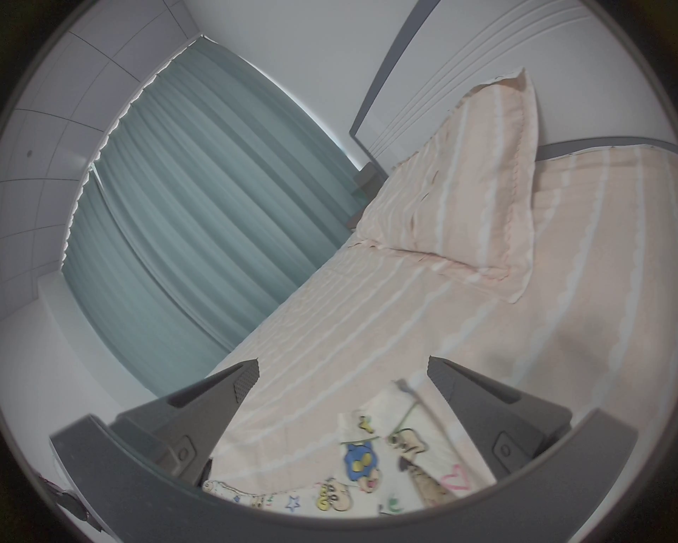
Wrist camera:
Q: How do the surface at <417, 358> and the surface at <245, 134> compare, which is closer to the camera? Format: JSON
A: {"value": "surface at <417, 358>"}
Q: Quick one: depth of the surface at <450, 333>, in inches? Format: JSON
A: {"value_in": 7.5}
Q: Depth to the surface at <180, 246>, please. Answer in inches. Format: JSON
A: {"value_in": 44.5}
Q: I want to know how far the surface at <295, 292> is from the camera. Answer in inches. Format: JSON
A: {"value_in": 39.1}
Q: How far is it from the surface at <417, 358> over to the surface at <279, 182>, in inches? Format: JSON
A: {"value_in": 52.3}
Q: For this image, determine the depth of the surface at <279, 182>. Answer in inches. Format: JSON
A: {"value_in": 46.5}
